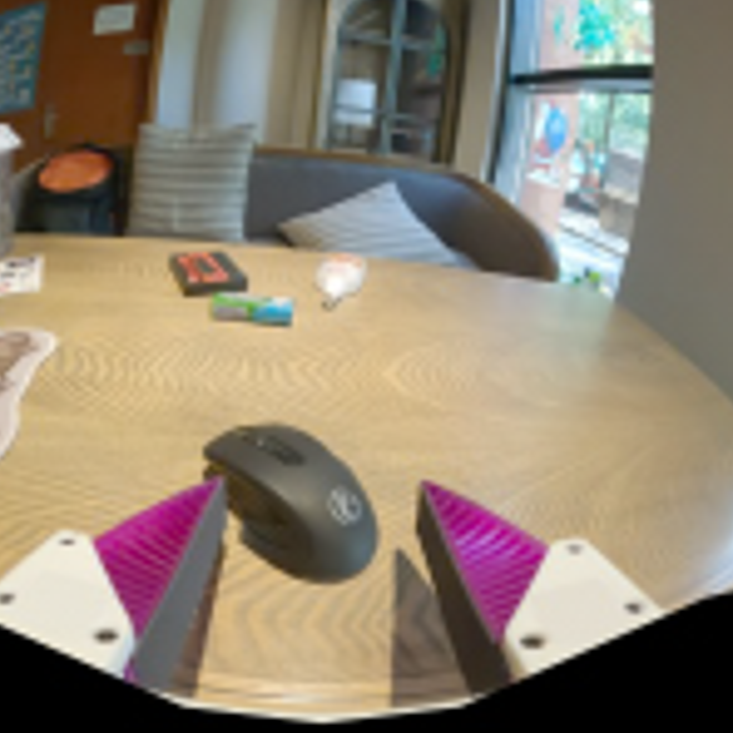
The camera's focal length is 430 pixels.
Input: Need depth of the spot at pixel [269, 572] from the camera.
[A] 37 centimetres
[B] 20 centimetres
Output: [B] 20 centimetres
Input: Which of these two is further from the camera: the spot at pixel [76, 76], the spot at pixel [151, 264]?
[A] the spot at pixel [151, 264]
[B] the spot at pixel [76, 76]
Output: [B] the spot at pixel [76, 76]
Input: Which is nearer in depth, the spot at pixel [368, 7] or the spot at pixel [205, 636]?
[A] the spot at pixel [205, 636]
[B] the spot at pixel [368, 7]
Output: [A] the spot at pixel [205, 636]
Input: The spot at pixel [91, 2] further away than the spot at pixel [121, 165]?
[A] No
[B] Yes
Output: [B] Yes
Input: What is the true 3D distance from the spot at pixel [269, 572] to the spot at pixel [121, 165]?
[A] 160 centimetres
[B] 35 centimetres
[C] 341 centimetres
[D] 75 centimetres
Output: [A] 160 centimetres
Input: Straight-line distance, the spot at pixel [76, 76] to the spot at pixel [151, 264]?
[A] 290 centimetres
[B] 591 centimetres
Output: [A] 290 centimetres
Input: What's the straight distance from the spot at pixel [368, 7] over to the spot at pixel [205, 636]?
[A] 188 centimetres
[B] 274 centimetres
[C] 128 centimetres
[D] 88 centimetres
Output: [B] 274 centimetres
